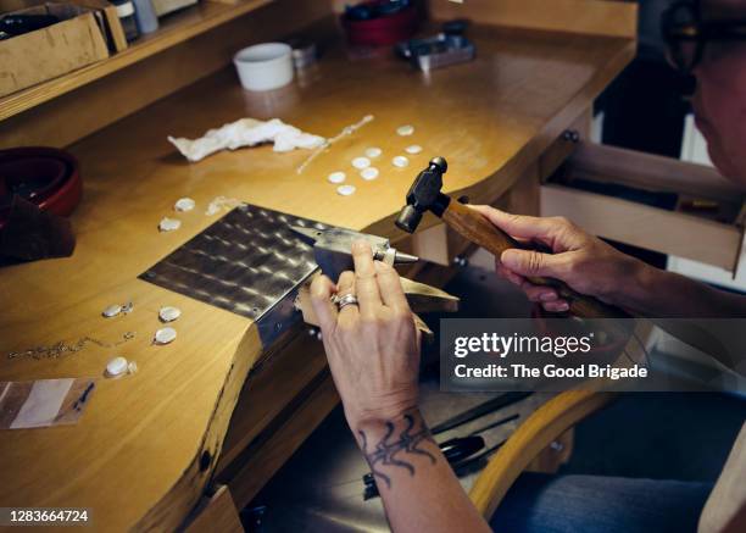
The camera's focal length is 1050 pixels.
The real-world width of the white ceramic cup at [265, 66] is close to 0.08 metres.
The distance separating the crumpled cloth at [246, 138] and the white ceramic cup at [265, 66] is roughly 0.20 metres.
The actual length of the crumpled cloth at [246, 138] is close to 0.19 metres.
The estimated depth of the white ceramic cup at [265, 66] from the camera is 1.47 metres.
